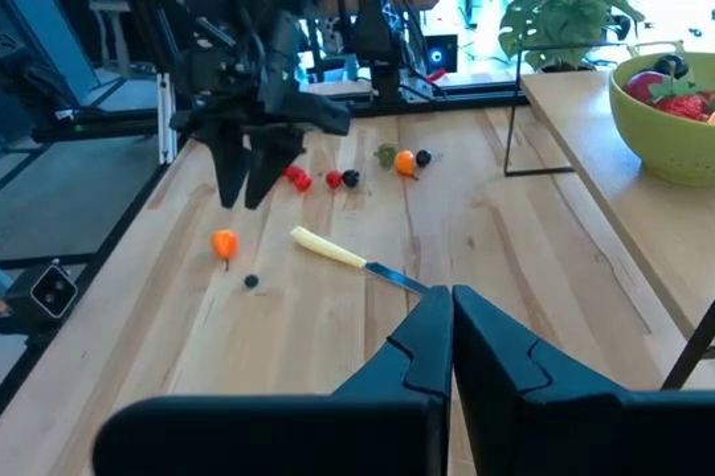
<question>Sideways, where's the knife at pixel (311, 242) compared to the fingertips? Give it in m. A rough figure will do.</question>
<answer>Left by 0.14 m</answer>
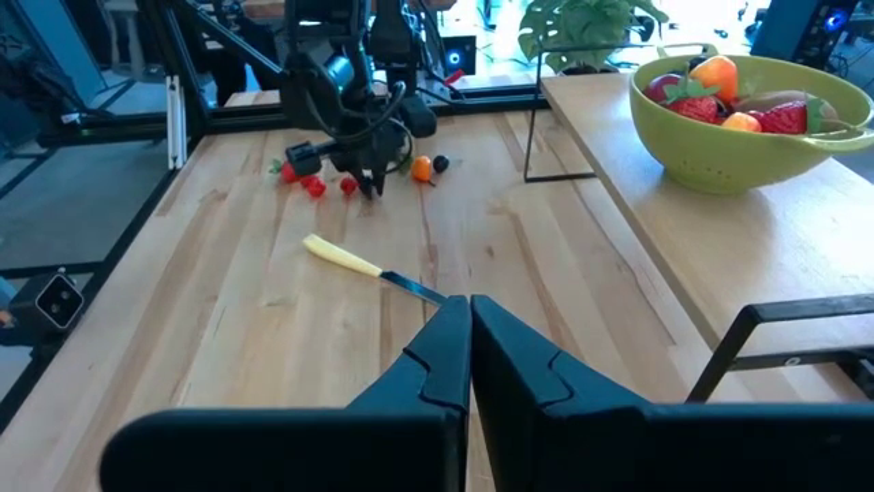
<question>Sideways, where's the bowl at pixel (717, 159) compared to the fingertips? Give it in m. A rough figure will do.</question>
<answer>Right by 0.18 m</answer>
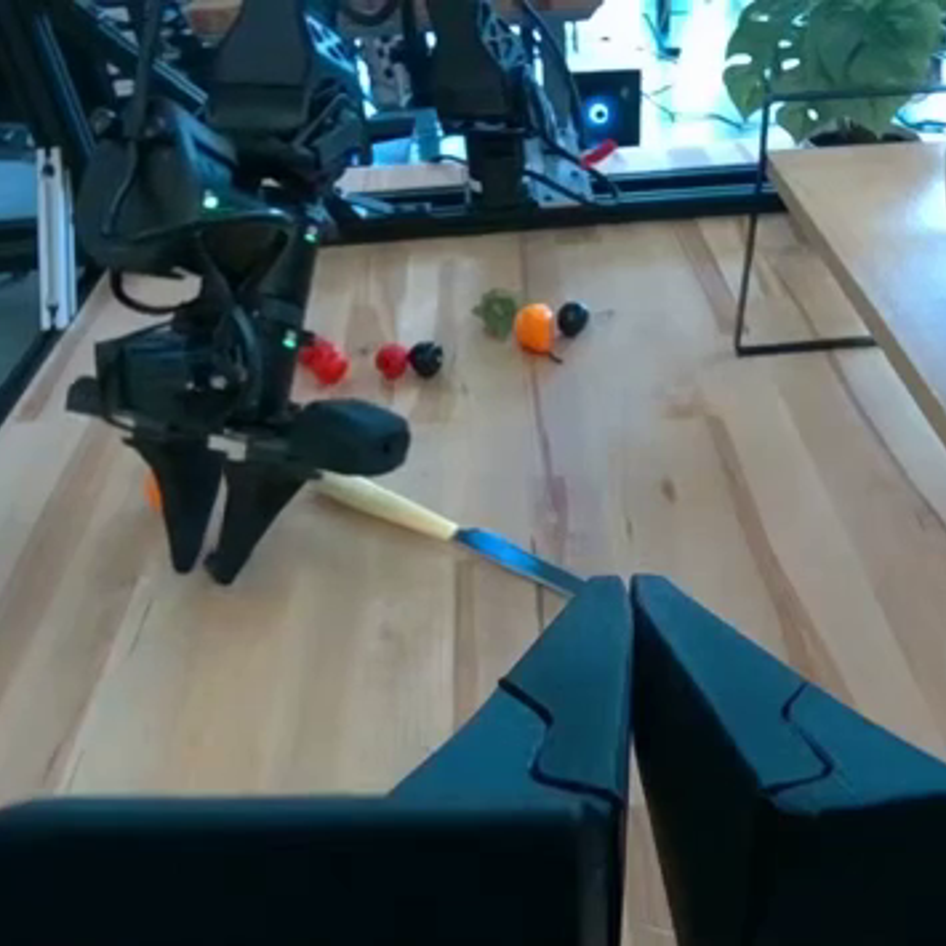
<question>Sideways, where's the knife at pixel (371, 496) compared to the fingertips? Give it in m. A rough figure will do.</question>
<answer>Left by 0.12 m</answer>
